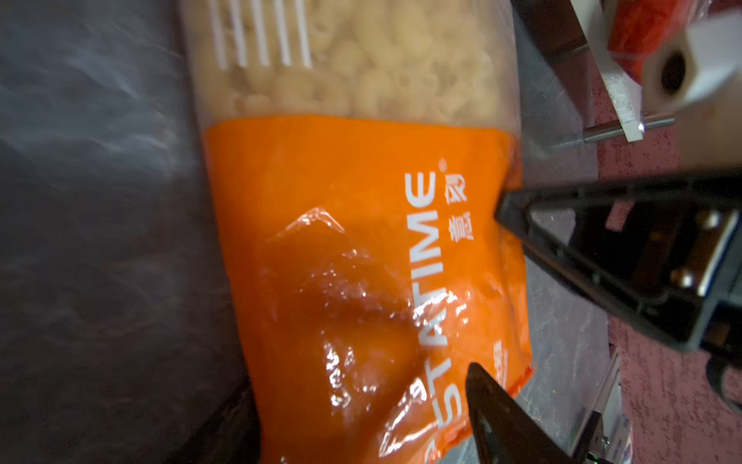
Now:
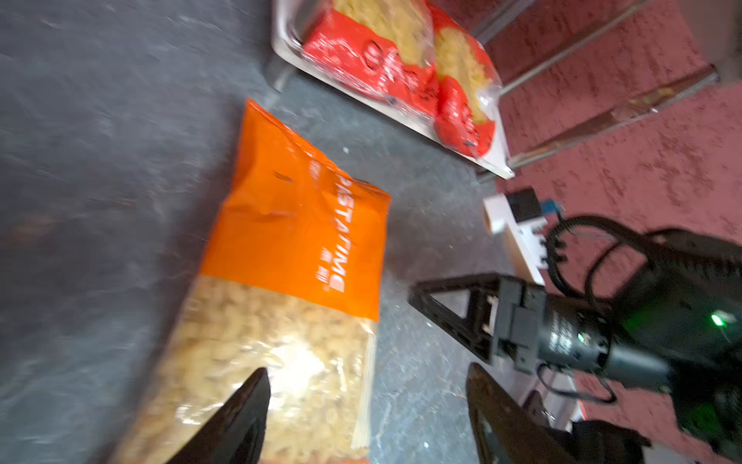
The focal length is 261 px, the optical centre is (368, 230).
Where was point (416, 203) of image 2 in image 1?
[528, 144]
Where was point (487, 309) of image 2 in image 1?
moved
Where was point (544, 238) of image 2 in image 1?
moved
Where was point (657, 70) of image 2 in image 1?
out of view
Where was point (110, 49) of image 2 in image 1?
out of view
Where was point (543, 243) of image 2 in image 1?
moved
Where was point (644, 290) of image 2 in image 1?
moved
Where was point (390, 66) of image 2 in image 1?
out of view
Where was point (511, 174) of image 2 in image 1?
[641, 136]
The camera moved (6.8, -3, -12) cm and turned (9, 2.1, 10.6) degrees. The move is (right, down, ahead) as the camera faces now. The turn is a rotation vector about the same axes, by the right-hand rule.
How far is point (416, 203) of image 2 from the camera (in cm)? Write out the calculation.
In image 1: (528, 144)
Lens distortion: small
Corrected for the turn = (528, 144) rotated by (-9, -2.1, -10.6) degrees = (495, 164)
Parallax in x = 495 - 416 = 79 px
Pixels from centre = 495 - 368 = 127 px
Depth = (focal length * move right - pixels from centre * move ahead) / parallax = (261 * 6.8 - 127 * (-12)) / 79 = (1774.8 - (-1524)) / 79 = 3298.8 / 79 = 41.8 cm
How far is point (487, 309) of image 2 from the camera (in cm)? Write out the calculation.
In image 1: it moved, so can't triangulate
Estimated depth ~ 21.0 cm
